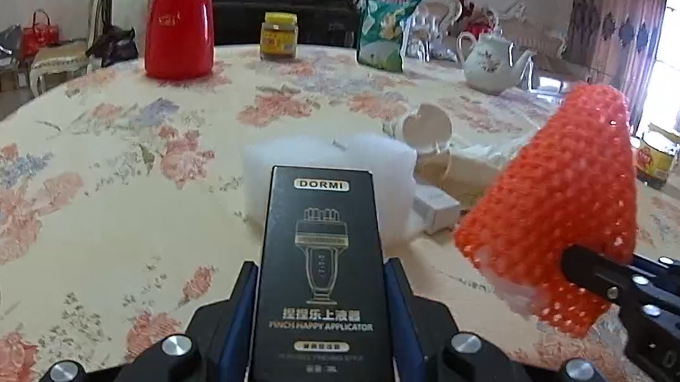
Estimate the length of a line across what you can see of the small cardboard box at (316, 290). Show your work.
Real size ≈ 3.5 cm
Edges: (258, 289), (385, 292)
Size in the image = √((385 - 258)² + (292 - 289)²) = 127 px
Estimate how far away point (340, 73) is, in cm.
84.1
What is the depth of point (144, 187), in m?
0.337
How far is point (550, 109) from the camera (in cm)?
87.3
